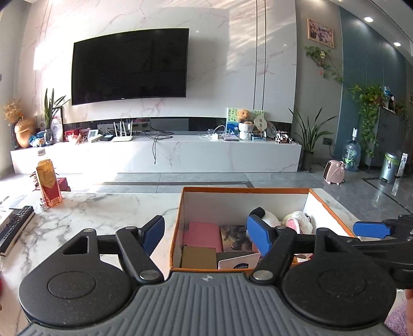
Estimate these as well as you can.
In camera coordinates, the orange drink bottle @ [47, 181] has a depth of 0.42 metres.
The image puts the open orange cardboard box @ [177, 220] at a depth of 0.29 metres.
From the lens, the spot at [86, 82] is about 1.44 metres away.
